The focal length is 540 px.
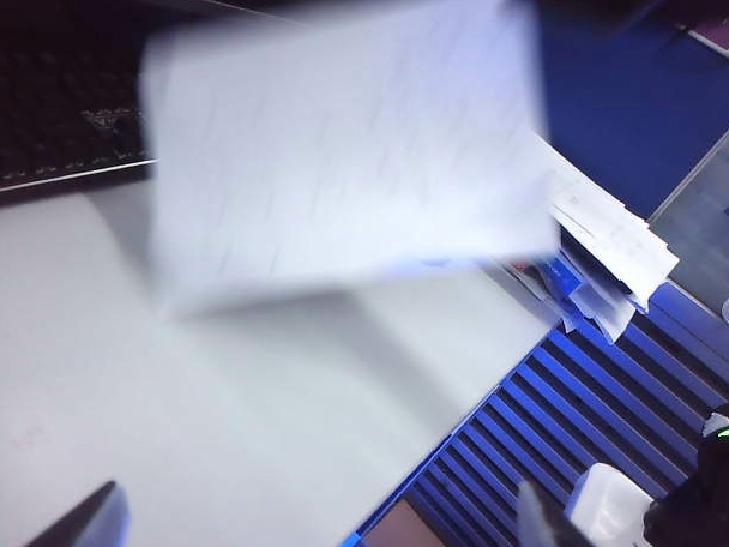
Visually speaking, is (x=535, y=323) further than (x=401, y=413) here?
Yes

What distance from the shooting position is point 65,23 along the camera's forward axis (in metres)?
0.50

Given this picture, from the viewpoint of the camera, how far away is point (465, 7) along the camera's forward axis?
31.0 cm

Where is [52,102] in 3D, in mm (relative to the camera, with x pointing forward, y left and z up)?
(452, 256, 140)

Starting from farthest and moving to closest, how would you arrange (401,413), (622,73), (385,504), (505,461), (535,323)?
(505,461)
(622,73)
(535,323)
(401,413)
(385,504)

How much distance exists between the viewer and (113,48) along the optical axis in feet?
1.78

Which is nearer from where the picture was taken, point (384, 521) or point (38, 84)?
point (38, 84)

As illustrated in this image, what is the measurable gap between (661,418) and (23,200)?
98.0cm

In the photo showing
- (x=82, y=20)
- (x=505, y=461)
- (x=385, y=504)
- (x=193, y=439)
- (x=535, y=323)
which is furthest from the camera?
(x=505, y=461)

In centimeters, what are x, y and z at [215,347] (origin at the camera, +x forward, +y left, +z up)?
(39.4, 10.7, -5.3)

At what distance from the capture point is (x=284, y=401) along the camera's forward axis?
1.272 feet

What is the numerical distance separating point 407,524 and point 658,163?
0.91m

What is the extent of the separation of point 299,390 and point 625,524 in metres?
0.30

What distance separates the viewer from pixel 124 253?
1.388 feet

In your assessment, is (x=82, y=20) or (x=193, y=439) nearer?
(x=193, y=439)

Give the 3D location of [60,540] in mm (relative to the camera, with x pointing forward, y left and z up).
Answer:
(77, 43, -38)

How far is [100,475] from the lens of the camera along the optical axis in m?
0.29

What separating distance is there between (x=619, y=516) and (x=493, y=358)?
0.18 metres

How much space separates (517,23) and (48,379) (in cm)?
33.8

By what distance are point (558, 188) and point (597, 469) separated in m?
0.39

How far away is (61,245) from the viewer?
0.40m

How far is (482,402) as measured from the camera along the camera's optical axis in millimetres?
504

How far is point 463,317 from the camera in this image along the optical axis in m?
0.60
